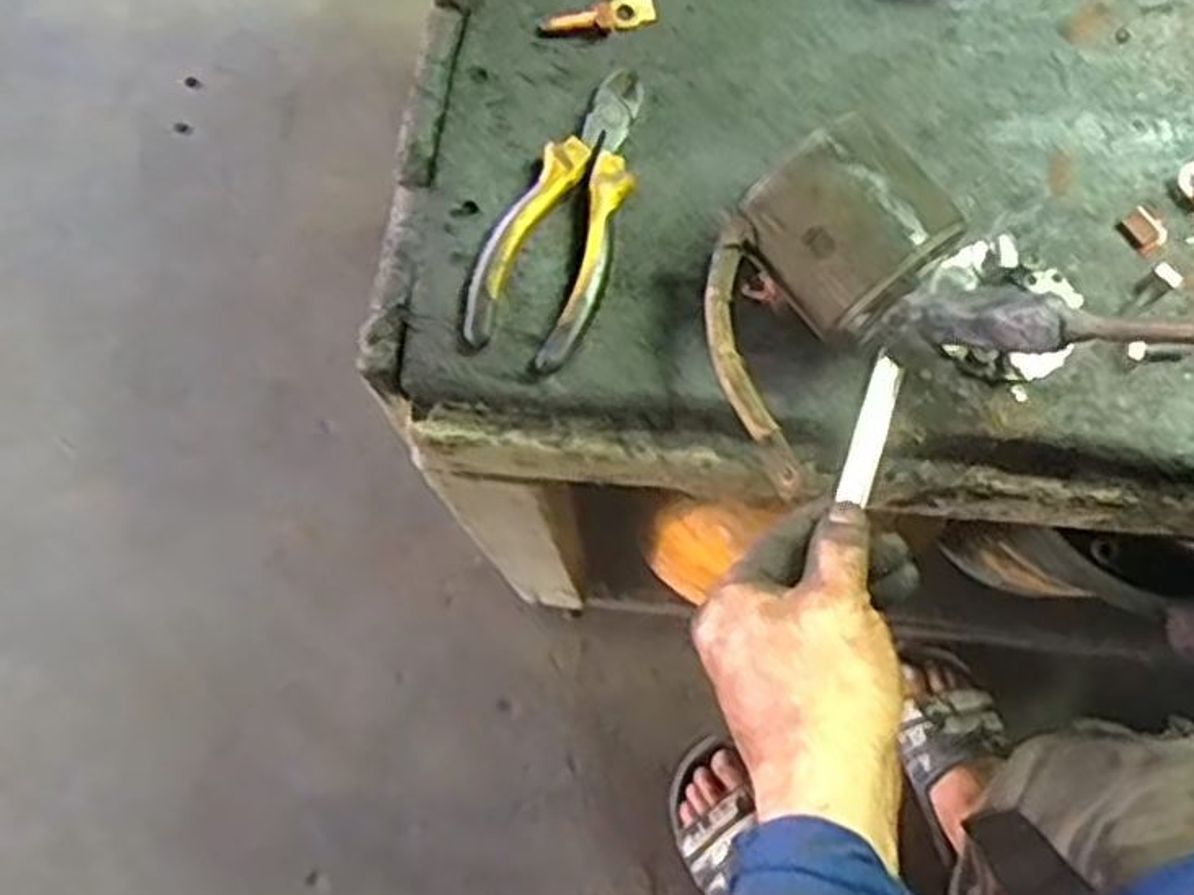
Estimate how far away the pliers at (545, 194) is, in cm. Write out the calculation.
Edges: (638, 76), (531, 369)
Physical span across the view ≈ 14.7 cm
Span in the image = √((638 - 531)² + (369 - 76)²) = 312 px
Focal length ≈ 1070 px
Depth = focal length · physical span / span in the image = 1070 · 14.7 / 312 = 50.4 cm
